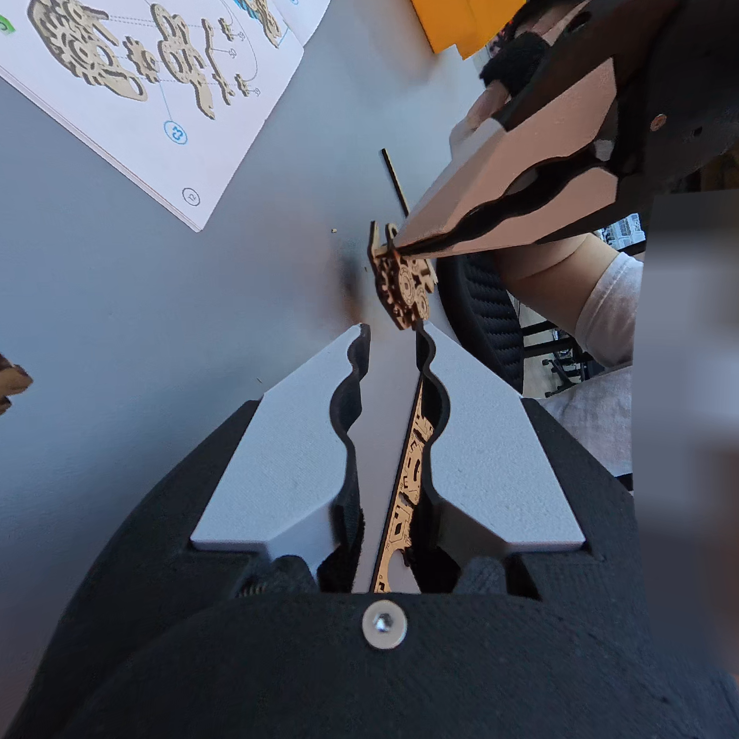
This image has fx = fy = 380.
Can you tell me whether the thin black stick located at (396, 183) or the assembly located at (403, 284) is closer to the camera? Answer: Should be the assembly.
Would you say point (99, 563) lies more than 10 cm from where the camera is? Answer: No.
